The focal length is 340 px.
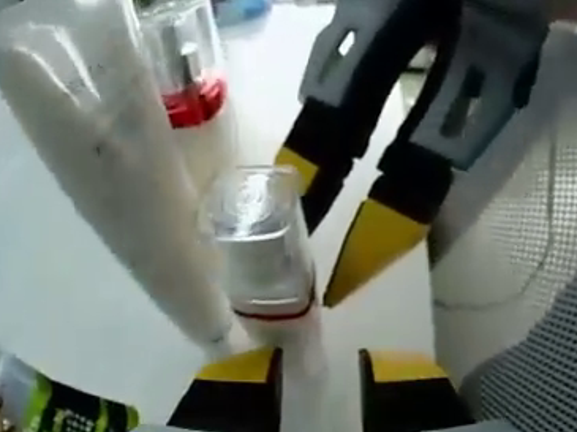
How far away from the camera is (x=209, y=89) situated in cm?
12.9

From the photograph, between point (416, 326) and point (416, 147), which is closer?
point (416, 147)

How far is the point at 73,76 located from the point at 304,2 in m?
0.953

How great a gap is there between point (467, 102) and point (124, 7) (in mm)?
113

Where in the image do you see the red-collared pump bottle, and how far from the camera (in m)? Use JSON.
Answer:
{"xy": [185, 68], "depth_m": 0.119}

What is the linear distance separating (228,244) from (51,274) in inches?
9.76

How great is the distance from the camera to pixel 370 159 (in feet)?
0.929

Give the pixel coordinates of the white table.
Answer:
(10, 276)

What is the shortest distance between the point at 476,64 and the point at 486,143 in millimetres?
26

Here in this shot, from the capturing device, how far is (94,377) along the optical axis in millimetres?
171

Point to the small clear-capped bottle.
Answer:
(263, 239)

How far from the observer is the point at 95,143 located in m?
0.075

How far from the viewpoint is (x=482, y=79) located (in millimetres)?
86

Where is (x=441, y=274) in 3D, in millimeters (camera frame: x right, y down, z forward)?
(110, 43, 222)

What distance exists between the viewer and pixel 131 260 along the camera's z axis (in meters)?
0.100

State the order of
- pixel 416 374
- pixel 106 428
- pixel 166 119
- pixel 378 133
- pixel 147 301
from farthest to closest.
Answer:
pixel 378 133 > pixel 147 301 > pixel 106 428 > pixel 166 119 > pixel 416 374

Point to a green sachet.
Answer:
(49,426)

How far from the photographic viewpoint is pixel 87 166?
7.3 centimetres

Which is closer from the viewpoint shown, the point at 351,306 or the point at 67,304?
the point at 351,306

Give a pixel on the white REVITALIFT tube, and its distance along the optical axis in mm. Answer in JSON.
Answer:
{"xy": [113, 143], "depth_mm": 81}

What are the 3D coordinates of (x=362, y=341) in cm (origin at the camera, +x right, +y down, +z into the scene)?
(4.1, 7.0, 17.5)

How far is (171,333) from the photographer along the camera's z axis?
191mm
